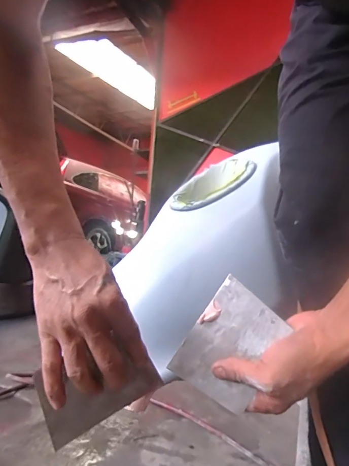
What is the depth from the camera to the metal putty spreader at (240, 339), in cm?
36.1
